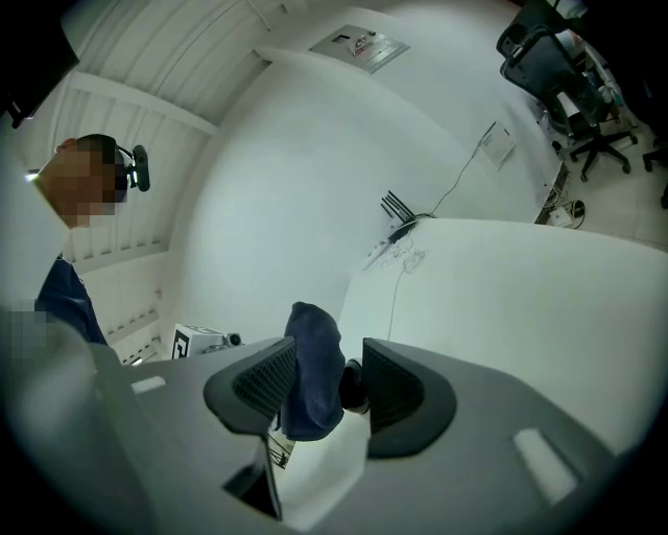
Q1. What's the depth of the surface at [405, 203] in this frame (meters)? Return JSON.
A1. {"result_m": 0.948}

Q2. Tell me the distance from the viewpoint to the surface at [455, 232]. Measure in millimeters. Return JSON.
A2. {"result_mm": 378}

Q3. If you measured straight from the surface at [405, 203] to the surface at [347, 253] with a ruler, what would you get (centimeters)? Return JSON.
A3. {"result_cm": 52.6}

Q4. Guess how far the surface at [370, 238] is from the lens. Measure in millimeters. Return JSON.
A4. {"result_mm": 1070}

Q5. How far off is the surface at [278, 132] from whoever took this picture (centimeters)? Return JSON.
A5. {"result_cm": 98.7}

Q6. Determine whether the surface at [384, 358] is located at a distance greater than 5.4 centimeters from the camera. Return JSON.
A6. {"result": true}

